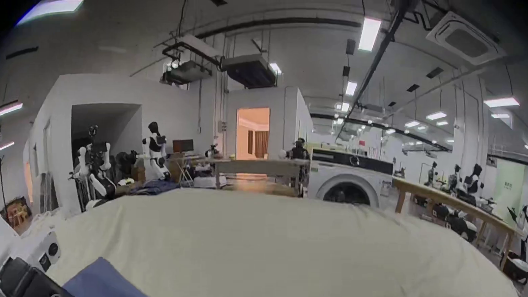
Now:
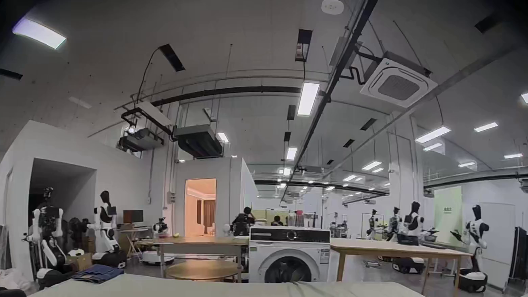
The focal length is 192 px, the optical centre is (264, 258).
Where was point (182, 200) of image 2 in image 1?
[234, 129]
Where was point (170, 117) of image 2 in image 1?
[217, 48]
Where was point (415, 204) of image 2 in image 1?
[477, 167]
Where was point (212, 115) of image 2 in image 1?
[262, 46]
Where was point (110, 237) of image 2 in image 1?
[161, 165]
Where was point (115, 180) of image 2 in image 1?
[161, 113]
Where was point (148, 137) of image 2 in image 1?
[194, 69]
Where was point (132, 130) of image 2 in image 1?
[175, 65]
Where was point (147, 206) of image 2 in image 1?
[197, 135]
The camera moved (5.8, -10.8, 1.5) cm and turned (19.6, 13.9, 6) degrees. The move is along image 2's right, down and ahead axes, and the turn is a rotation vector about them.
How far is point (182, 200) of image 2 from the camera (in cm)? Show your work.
In image 1: (234, 129)
Lens distortion: too large to triangulate
Depth ≈ 606.6 cm
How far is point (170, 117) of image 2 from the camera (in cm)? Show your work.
In image 1: (217, 48)
Lens distortion: too large to triangulate
Depth ≈ 454.6 cm
